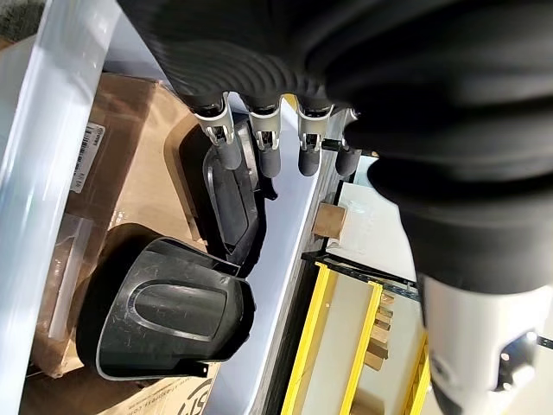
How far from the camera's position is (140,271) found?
263 millimetres

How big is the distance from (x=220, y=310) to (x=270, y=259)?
11.9 cm

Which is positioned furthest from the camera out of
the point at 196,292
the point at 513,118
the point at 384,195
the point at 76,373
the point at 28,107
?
the point at 196,292

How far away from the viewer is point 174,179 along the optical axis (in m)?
0.28

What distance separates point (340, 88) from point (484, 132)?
1.22 inches

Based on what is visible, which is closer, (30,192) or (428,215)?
(428,215)

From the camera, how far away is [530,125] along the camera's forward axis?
43 mm

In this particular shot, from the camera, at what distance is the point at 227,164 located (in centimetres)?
16.8

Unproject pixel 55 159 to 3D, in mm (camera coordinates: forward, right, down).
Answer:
(134, -112, -31)

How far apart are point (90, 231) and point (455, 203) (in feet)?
0.90

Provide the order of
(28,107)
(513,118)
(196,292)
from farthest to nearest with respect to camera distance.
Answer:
(196,292)
(28,107)
(513,118)

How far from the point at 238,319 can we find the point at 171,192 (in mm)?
232

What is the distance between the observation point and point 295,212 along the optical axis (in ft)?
1.50

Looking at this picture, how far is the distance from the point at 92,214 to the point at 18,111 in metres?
0.13

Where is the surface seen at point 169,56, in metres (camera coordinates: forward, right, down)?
(0.077, -0.032, -0.047)

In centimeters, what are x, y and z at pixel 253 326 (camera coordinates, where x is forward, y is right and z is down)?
(45.3, -4.8, 17.3)

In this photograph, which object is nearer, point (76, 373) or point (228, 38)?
point (228, 38)

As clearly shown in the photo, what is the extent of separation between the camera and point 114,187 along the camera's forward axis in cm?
23.9

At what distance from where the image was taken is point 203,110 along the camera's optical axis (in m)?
0.12

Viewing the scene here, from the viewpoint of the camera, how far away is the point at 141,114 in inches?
9.61

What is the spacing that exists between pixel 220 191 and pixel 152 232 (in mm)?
87

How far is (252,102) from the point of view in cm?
12.4

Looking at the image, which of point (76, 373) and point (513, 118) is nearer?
point (513, 118)
